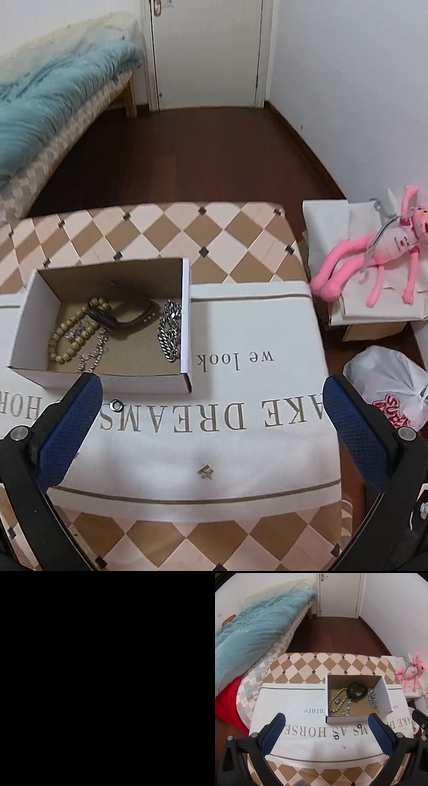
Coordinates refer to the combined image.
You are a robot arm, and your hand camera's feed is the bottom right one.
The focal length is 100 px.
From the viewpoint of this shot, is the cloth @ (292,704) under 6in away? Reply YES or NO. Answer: NO
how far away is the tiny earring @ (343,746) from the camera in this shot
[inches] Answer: roughly 8.8in
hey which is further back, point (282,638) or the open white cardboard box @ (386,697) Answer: point (282,638)
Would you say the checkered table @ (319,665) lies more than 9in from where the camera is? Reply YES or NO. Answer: YES
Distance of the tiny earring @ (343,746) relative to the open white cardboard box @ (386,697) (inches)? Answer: roughly 7.1in
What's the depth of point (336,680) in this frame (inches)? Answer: roughly 11.6in
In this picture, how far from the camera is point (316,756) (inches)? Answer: roughly 8.2in
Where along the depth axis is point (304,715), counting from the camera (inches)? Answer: roughly 11.1in
